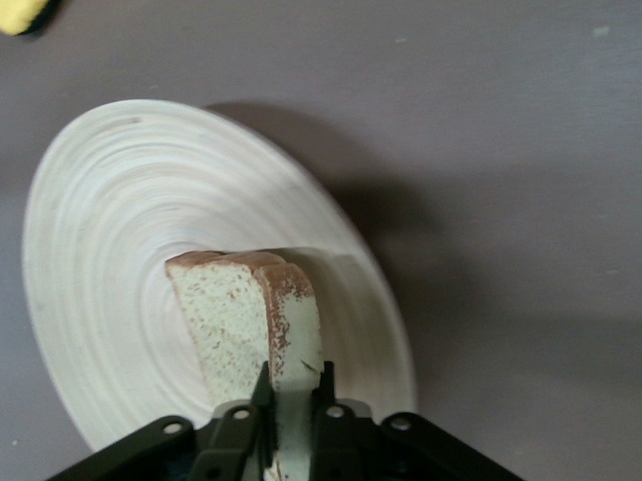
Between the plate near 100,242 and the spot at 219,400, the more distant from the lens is the plate near 100,242.
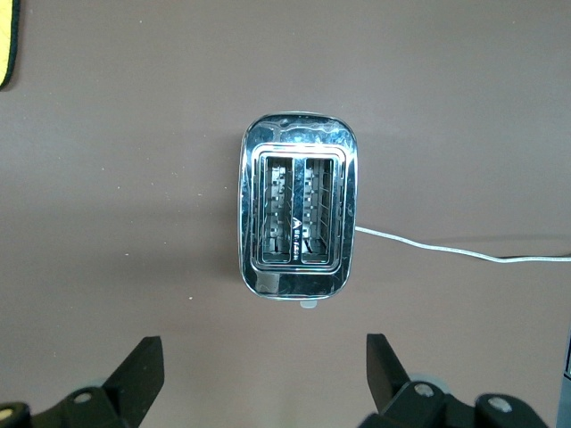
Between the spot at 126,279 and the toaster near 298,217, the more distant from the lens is the spot at 126,279.
